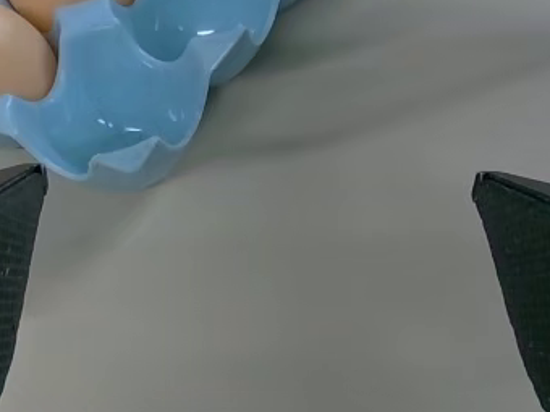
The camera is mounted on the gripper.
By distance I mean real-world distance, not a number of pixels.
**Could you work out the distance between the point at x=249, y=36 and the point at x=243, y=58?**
Approximately 0.007 m.

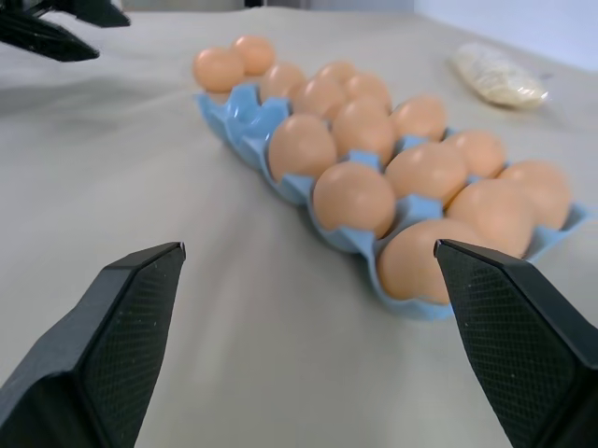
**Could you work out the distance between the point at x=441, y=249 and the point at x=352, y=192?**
Approximately 0.085 m.

